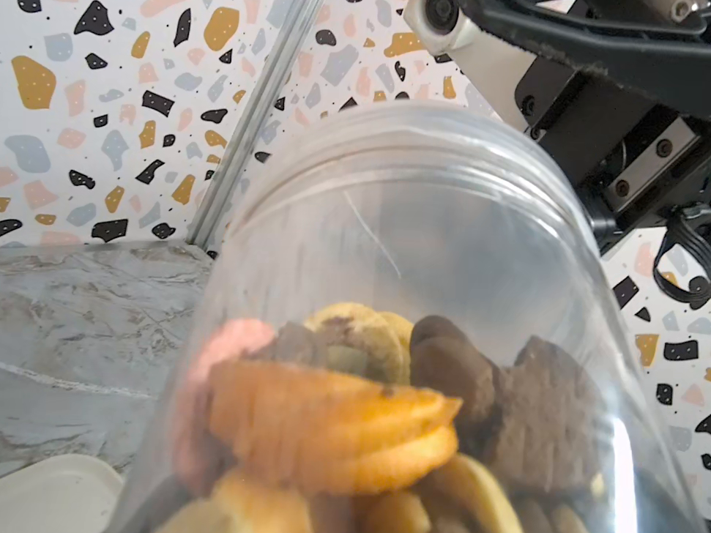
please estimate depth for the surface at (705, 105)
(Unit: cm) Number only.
11.9
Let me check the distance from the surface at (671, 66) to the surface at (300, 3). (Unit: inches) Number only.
30.4
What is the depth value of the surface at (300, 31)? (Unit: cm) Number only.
79.3
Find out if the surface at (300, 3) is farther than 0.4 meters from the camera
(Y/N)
Y
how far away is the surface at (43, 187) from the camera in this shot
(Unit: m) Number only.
0.640
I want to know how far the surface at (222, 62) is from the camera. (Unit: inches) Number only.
29.1
